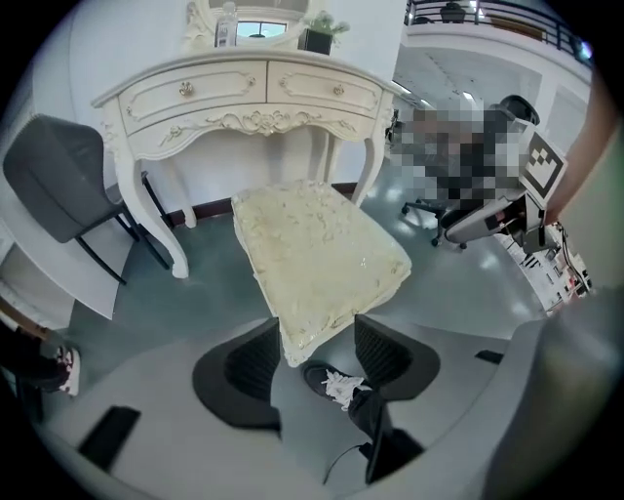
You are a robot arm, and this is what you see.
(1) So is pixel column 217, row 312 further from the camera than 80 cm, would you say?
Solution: no
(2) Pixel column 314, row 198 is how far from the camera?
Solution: 32.9 cm
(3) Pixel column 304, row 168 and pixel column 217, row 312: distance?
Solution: 96.0 cm
